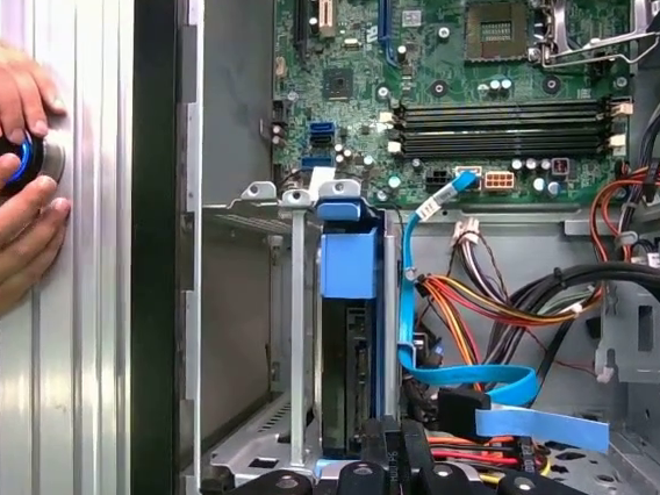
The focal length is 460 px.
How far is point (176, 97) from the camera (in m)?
0.182
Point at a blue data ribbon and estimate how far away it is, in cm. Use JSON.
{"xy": [543, 427], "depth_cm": 12.6}
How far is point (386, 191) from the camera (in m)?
0.325
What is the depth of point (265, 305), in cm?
33.8
